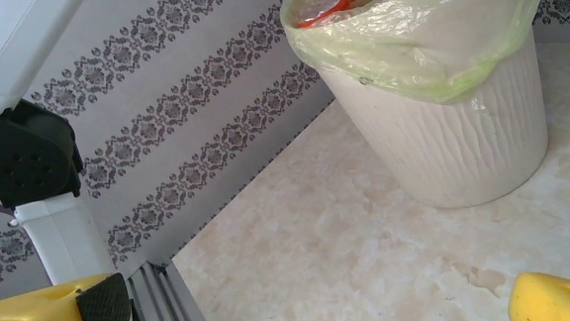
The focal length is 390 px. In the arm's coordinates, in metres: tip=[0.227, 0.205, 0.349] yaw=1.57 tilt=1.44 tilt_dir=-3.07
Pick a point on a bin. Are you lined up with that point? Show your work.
Bin: pixel (465, 143)
Going straight down, the gripper lands: below the image
Gap right in the image ~ 0.067 m
Gap up in the image ~ 0.288 m
Image right, in the arm's axes = (cos(yaw), sin(yaw)) = (cos(1.57), sin(1.57)) = (0.001, 1.000)
Image up, in the arm's axes = (-sin(yaw), cos(yaw)) = (-1.000, 0.001)
Move = gap right * image right + gap up * image up = 0.067 * (0.001, 1.000) + 0.288 * (-1.000, 0.001) = (-0.288, 0.067) m
Goal = tip + move = (0.227, 0.205) + (-0.288, 0.067) = (-0.061, 0.272) m
Distance to move = sqrt((-0.288)**2 + 0.067**2) = 0.296 m
Lined up (within 0.02 m)? 0.296 >= 0.02, so no
